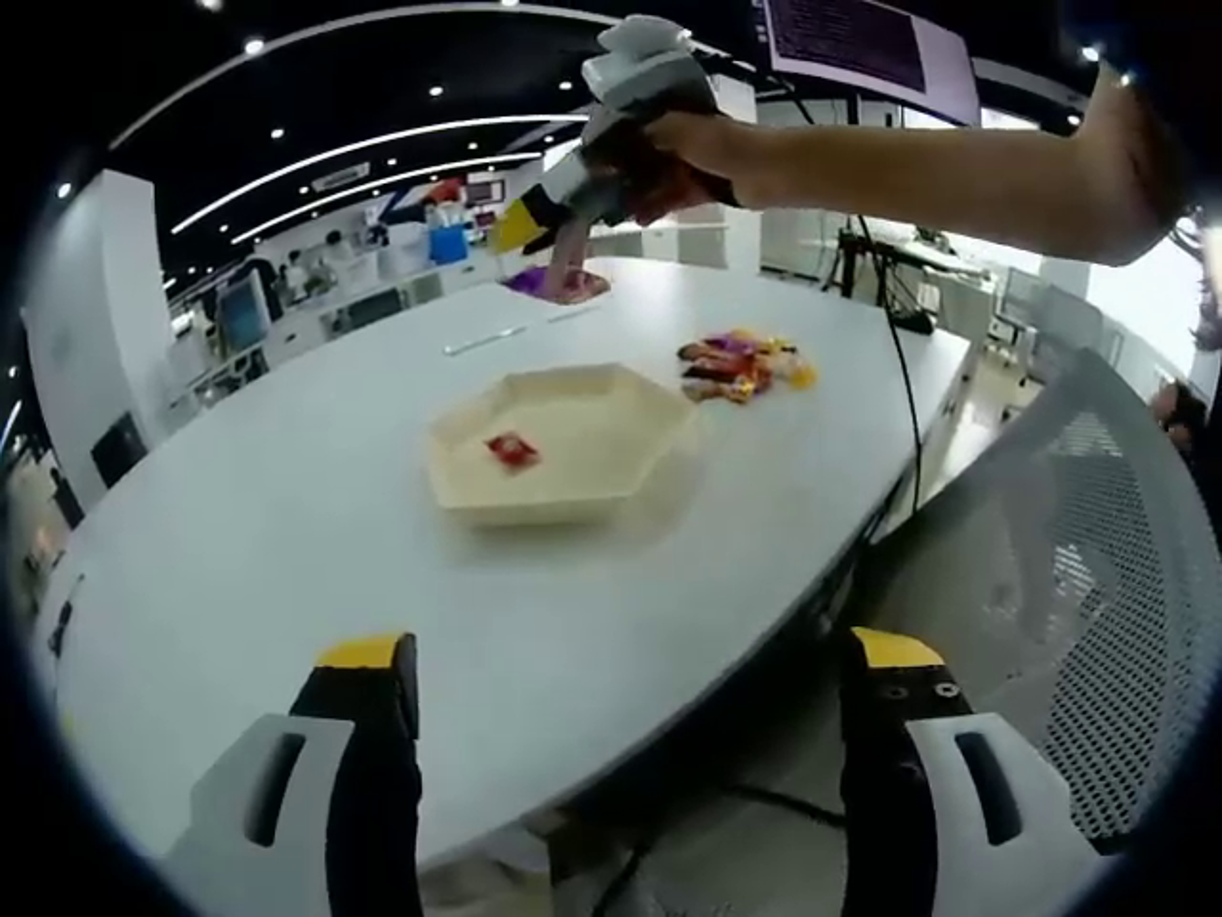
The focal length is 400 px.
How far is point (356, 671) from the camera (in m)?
0.074
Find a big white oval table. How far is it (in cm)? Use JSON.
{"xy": [287, 497], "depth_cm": 30.1}
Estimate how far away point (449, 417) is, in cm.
32.4
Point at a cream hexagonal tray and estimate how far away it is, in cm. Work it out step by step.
Location: (638, 446)
Edge pixels: (429, 454), (693, 436)
Size in the image = sqrt((693 - 429)^2 + (454 - 436)^2) = 265 px
Physical size: about 21.9 cm
Distance = focal length * physical size / size in the image = 400 * 21.9 / 265 = 33.1 cm
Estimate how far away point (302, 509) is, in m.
0.286
